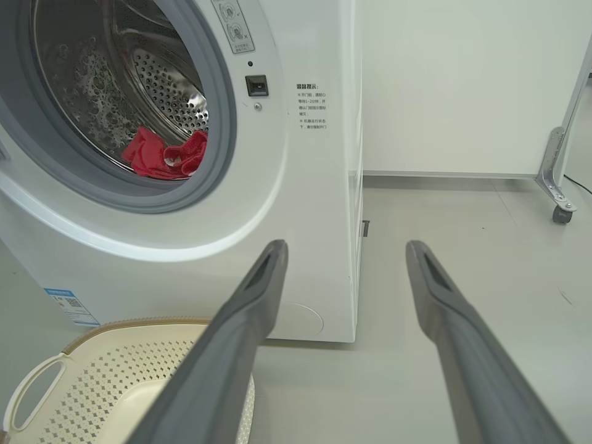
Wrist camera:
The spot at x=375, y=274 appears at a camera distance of 26.2 inches.
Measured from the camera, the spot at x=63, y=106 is 17.9 inches away.
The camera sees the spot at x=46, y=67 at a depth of 17.0 inches.
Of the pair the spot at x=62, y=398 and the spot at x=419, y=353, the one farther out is the spot at x=419, y=353.
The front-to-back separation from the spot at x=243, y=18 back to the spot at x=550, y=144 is 18.9 inches.
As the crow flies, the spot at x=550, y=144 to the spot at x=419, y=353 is 27.8 inches.
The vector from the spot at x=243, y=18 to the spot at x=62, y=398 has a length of 20.0 inches.
